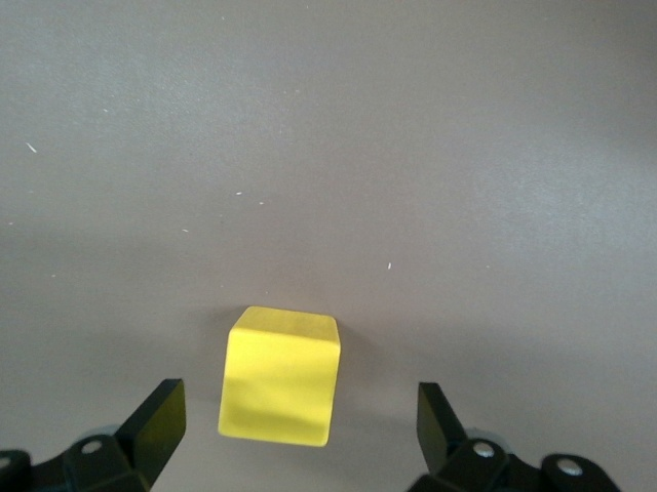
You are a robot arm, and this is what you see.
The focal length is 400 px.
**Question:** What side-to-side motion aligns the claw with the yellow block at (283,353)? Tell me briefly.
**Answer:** 1.0 centimeters left or so.

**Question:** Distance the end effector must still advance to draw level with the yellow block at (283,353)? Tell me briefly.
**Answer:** 1.0 centimeters along the approach axis.

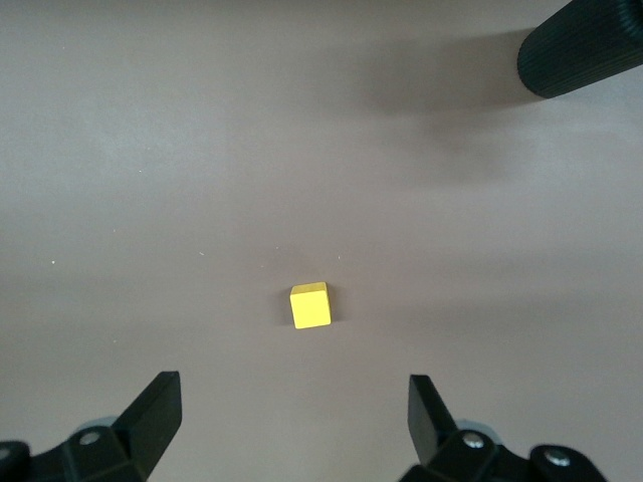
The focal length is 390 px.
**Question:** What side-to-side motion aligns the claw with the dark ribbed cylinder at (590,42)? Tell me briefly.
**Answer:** 27.9 centimeters right or so.

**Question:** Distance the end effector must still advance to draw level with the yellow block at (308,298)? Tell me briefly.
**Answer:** 35.9 centimeters along the approach axis.

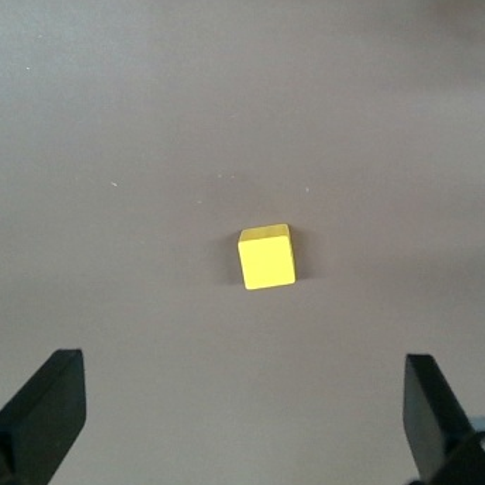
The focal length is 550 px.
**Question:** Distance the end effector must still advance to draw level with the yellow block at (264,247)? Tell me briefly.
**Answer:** 35.8 centimeters along the approach axis.

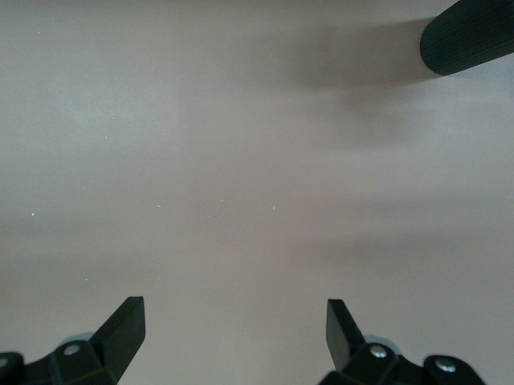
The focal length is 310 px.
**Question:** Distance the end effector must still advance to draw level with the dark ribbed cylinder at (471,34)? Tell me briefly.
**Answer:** 25.3 centimeters along the approach axis.

